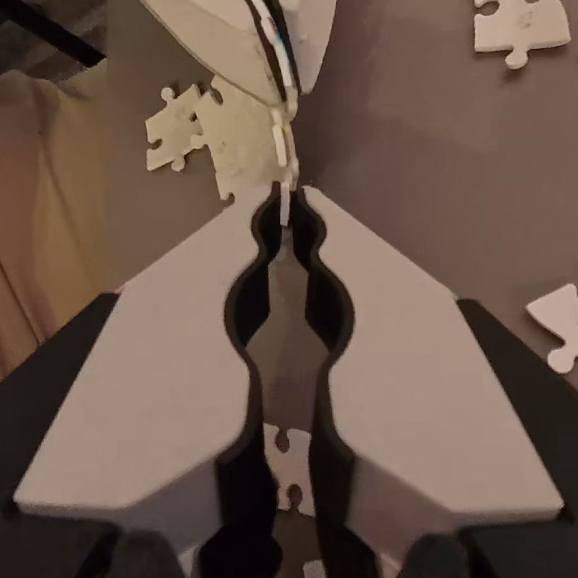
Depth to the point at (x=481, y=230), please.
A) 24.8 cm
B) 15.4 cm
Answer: B
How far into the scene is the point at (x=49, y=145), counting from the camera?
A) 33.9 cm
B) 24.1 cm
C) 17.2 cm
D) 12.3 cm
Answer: A
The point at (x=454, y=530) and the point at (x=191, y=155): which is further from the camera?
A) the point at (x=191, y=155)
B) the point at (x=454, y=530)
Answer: A
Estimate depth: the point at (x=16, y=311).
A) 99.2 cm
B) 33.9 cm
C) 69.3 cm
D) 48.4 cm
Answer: B
